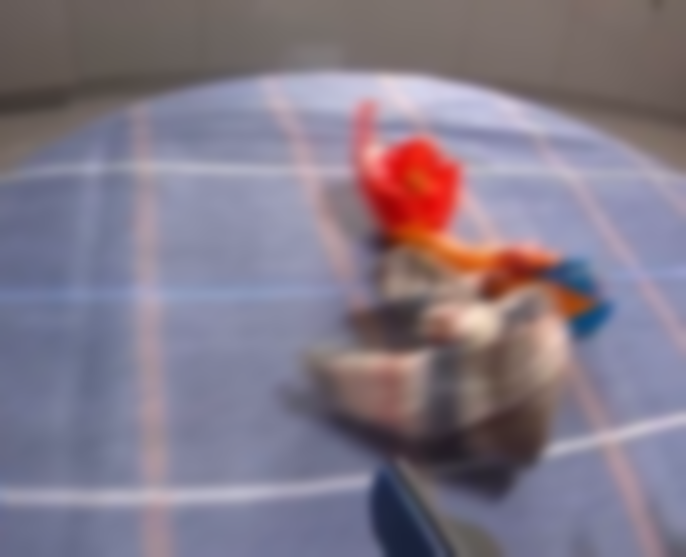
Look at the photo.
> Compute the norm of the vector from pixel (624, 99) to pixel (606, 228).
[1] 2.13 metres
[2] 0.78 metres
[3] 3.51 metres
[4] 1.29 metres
1
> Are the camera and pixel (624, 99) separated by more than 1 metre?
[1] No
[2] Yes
2
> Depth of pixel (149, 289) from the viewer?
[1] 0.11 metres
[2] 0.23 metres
2
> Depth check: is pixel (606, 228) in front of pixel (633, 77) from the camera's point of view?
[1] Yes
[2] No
1
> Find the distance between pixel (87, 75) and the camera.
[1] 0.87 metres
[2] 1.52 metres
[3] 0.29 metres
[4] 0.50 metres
2
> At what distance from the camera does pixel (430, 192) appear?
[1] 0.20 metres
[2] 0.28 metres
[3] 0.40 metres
2
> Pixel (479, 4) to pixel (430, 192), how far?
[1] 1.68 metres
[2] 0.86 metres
1
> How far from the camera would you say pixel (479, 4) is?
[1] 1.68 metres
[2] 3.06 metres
1
